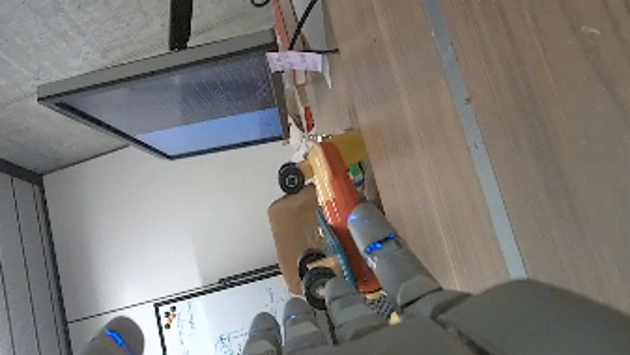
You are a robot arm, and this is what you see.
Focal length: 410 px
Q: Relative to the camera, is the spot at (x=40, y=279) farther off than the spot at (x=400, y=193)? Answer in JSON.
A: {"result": true}
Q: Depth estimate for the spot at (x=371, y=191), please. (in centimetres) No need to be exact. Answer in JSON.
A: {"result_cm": 77}
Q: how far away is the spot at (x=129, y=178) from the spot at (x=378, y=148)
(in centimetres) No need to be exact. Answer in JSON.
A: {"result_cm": 219}
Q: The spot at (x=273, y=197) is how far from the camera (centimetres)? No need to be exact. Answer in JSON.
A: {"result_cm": 233}
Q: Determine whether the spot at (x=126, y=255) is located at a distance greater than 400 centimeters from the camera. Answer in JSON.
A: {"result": false}
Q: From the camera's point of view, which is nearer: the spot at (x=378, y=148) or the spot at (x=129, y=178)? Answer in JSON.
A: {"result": "spot at (x=378, y=148)"}
